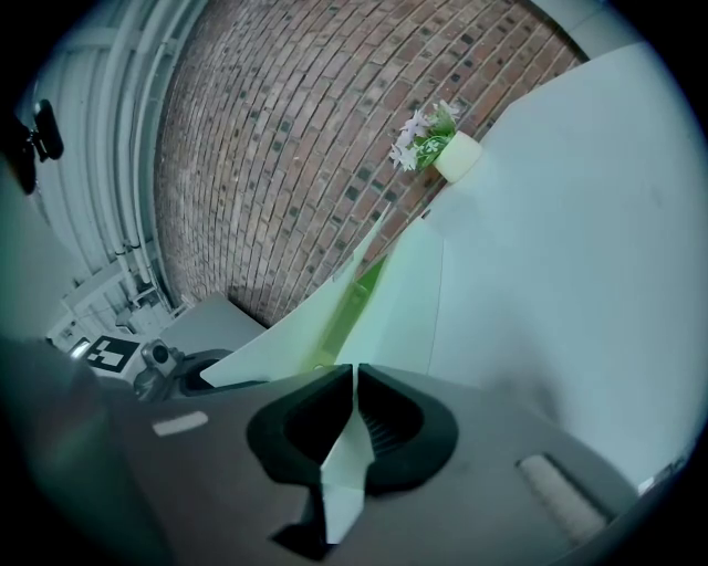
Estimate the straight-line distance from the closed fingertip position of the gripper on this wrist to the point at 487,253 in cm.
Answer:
16.4

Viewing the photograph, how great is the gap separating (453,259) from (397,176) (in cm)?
42.4

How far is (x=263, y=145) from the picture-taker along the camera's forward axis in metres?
0.494

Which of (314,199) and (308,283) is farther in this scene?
(308,283)

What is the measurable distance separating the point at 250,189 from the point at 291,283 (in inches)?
18.98

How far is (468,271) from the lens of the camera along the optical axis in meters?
0.152

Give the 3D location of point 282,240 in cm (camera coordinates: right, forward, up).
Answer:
(-31.6, 70.1, 18.9)

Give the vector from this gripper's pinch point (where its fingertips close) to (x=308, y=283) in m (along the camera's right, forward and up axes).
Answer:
(-0.214, 0.691, 0.049)

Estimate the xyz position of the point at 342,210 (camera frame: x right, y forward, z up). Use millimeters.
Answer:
(-41, 576, 261)

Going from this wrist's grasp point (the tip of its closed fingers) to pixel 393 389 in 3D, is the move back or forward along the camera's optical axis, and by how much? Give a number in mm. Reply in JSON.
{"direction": "back", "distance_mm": 33}

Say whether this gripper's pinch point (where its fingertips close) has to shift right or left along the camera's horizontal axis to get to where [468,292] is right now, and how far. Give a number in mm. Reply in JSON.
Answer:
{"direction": "right", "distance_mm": 112}

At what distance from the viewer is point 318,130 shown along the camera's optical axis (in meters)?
0.441

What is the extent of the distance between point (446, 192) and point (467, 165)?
9.0 cm

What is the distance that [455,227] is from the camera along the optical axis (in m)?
0.233

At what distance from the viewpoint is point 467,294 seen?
0.447ft

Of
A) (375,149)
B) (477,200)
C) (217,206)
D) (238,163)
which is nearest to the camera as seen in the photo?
(477,200)

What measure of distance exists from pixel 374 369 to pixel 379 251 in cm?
56.0

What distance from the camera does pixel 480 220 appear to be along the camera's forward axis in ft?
0.575

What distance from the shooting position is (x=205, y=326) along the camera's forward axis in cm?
76.7

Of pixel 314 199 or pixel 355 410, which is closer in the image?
pixel 355 410

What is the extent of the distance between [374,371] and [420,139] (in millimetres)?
462

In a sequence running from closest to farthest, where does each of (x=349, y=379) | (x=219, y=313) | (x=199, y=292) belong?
1. (x=349, y=379)
2. (x=219, y=313)
3. (x=199, y=292)

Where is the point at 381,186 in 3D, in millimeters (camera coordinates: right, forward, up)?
(90, 502, 317)

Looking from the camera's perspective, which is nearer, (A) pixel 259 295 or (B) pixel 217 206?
(B) pixel 217 206

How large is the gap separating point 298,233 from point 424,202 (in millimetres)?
497

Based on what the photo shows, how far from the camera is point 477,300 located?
12.2 centimetres

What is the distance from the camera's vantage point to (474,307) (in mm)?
121
